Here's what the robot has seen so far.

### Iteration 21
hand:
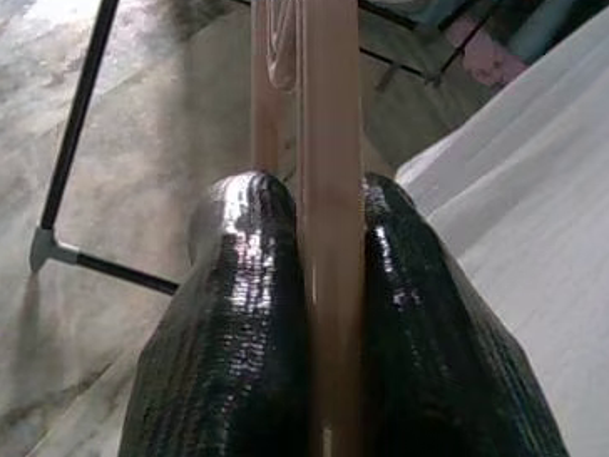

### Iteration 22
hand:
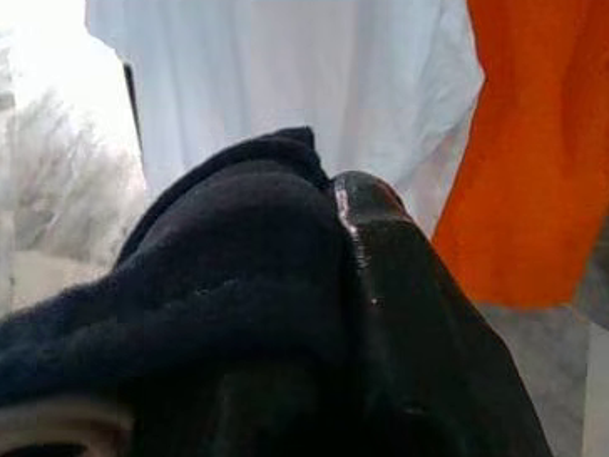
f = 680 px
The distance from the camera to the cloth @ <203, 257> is 2.6 in.
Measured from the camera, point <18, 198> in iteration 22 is 50.4 in away.
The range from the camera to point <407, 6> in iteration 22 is 21.9 in.
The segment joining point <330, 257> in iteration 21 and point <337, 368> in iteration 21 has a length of 0.4 in.
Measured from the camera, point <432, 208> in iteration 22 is 28.7 in away.
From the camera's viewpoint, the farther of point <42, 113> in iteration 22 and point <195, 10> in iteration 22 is point <42, 113> in iteration 22.
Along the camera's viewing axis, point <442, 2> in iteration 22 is 21.5 in out.
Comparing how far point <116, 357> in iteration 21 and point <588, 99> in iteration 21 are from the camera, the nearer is point <588, 99> in iteration 21.
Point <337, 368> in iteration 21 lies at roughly 2.6 in from the camera.
